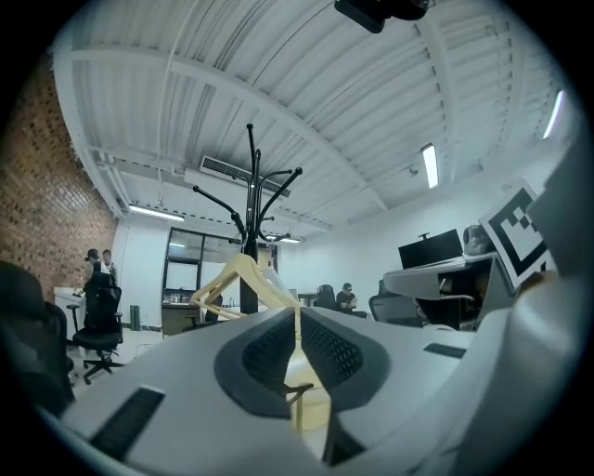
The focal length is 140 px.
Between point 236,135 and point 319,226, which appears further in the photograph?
point 319,226

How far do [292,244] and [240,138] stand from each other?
4.951 metres

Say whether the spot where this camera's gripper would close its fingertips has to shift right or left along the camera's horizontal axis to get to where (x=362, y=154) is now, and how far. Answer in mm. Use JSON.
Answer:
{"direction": "right", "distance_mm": 1131}

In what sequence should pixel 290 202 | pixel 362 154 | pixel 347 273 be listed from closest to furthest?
pixel 362 154 < pixel 290 202 < pixel 347 273

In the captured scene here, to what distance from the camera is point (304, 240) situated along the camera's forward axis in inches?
240.53

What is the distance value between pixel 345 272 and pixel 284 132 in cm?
411.2

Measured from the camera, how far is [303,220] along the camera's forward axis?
4409mm

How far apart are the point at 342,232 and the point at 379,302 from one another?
11.996ft

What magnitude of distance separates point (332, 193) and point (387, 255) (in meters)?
2.237

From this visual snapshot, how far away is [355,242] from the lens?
4.289 m

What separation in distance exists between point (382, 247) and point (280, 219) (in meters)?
3.175

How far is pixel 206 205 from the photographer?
11.303ft

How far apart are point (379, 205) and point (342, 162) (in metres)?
2.173

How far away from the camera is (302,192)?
10.707ft

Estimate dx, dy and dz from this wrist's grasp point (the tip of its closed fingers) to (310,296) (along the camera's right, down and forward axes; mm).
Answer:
(418, 2246, 4942)

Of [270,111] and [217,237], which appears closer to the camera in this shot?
[270,111]

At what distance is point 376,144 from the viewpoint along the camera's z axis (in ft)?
6.471

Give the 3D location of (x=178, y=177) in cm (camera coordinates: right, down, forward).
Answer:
(-243.3, -117.4, 221.1)

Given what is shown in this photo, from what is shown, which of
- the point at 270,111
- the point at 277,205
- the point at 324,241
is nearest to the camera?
the point at 270,111

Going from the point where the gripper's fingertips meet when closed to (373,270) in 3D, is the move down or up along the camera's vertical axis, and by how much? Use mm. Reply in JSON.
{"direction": "down", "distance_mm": 943}

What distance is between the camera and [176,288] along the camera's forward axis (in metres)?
3.444

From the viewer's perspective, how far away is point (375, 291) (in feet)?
11.565

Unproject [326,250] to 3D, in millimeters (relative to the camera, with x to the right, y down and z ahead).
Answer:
(1001, 567, 5125)

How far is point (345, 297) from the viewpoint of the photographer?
2887 millimetres

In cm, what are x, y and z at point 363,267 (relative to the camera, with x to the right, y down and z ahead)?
(191.7, 95.9, 393.8)

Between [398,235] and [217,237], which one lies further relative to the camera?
[217,237]

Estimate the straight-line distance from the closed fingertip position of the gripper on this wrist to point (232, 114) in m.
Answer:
2.320
